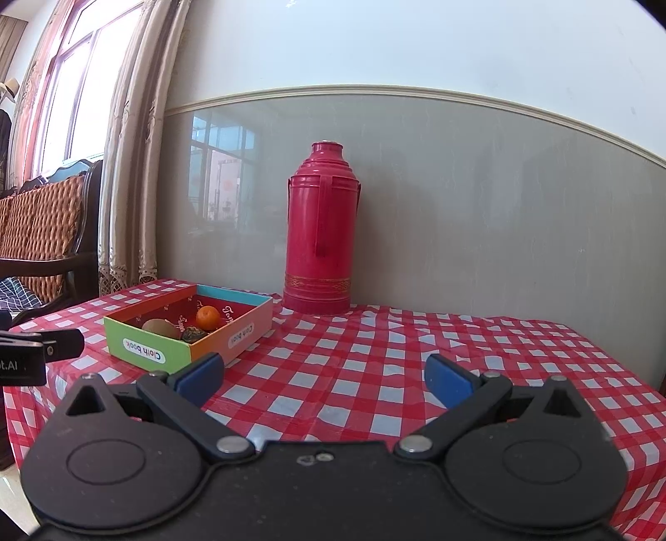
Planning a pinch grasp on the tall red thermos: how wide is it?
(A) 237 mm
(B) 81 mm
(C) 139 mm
C
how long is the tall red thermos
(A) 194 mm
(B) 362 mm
B
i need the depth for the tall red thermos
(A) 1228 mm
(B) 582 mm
B
